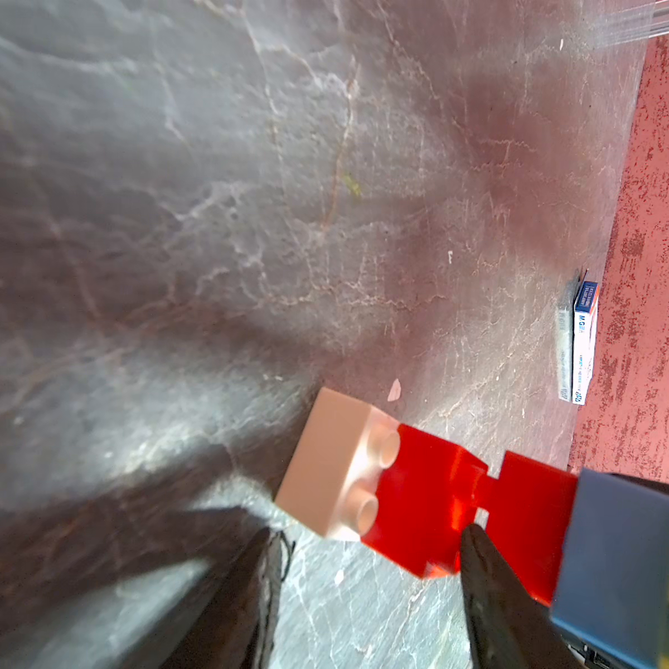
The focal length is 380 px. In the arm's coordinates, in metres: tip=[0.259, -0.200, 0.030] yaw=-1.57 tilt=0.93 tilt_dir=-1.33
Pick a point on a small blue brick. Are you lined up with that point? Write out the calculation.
Small blue brick: pixel (619, 547)
Where the gripper would land if it went straight down: (369, 546)
Gap right in the image ≈ 0.023 m
Gap up in the image ≈ 0.011 m
Image right, in the arm's axes = (cos(yaw), sin(yaw)) = (cos(-1.57), sin(-1.57)) = (0.001, -1.000)
Image up, in the arm's axes = (-sin(yaw), cos(yaw)) = (1.000, 0.001)
Move = gap right * image right + gap up * image up = 0.023 * (0.001, -1.000) + 0.011 * (1.000, 0.001) = (0.011, -0.023) m
Goal = tip + move = (0.259, -0.200) + (0.011, -0.023) = (0.270, -0.223) m
Distance to move = sqrt(0.011^2 + (-0.023)^2) = 0.025 m
Lined up (within 0.02 m)? 0.025 >= 0.02, so no
